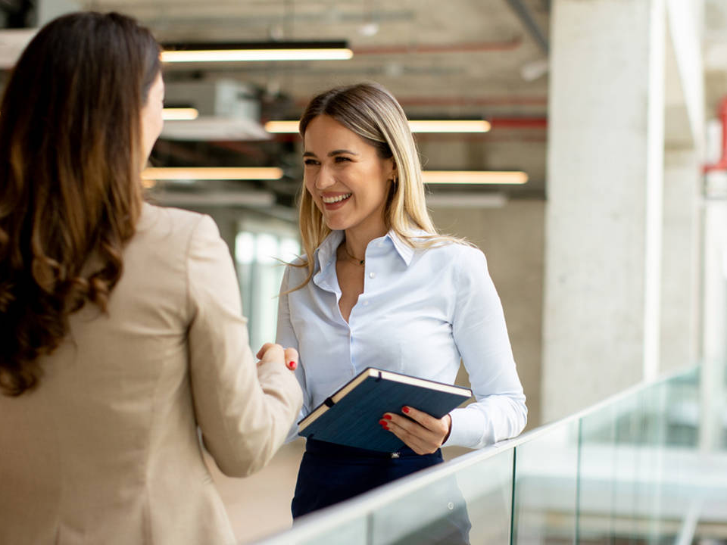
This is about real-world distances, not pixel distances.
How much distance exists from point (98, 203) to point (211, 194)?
12.2 meters

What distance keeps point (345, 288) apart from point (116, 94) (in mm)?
905

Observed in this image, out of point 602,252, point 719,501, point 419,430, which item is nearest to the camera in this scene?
point 419,430

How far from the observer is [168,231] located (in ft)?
3.60

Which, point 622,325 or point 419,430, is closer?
point 419,430

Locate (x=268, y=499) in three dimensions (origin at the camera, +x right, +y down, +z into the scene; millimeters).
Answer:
(-784, 1878, 7696)

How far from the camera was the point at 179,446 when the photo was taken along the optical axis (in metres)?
1.14

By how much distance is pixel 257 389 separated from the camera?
3.82 ft

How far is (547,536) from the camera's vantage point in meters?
2.51

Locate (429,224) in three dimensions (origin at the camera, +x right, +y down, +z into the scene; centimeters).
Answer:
(14, -10, 194)

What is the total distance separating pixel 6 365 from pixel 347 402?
0.63 meters

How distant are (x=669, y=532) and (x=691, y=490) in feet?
7.05

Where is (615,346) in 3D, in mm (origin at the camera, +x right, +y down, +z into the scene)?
(1408, 413, 5285)

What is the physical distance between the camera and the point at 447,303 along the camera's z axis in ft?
6.04

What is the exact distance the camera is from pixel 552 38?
5.51m

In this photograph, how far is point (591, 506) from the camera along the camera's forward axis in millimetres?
3143

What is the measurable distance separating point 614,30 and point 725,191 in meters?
10.8

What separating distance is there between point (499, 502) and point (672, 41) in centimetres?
563

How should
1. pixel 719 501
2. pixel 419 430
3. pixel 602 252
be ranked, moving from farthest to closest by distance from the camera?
pixel 719 501 → pixel 602 252 → pixel 419 430

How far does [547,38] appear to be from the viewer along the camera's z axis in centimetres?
952

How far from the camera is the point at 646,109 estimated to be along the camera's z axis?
528cm

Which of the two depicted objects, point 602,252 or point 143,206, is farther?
point 602,252

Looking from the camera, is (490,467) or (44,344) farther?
(490,467)
